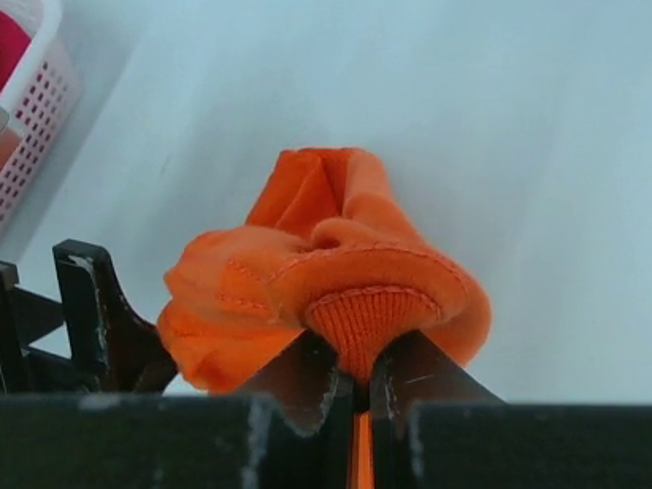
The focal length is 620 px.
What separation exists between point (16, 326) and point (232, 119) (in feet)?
0.969

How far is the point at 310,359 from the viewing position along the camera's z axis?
9.5cm

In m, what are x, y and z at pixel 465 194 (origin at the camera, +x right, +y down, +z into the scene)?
(0.108, -0.039, 0.474)

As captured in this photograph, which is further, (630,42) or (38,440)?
(630,42)

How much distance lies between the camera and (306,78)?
521 mm

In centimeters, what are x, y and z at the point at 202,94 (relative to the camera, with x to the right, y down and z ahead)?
(-10.5, -12.8, 53.3)

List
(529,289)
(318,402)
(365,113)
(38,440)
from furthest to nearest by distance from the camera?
(365,113)
(529,289)
(318,402)
(38,440)

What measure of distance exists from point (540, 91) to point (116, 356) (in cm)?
37.7

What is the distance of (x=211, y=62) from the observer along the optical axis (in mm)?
539

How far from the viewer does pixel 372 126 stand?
0.501 m

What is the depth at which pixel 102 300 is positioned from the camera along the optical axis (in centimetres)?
26.1

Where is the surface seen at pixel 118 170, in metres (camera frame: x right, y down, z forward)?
(-0.173, -0.062, 0.528)

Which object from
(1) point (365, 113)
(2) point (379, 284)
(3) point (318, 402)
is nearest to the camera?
(3) point (318, 402)

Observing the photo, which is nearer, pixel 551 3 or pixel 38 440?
pixel 38 440

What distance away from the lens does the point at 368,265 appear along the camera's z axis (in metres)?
0.102

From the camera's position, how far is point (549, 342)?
0.438 metres

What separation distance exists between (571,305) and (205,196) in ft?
0.971

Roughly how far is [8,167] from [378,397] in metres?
0.486

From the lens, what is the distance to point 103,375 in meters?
0.278

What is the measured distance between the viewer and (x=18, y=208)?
0.535 meters

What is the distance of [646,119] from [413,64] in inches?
7.54

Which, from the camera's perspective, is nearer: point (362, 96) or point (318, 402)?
point (318, 402)

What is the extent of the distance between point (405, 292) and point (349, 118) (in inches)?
16.46
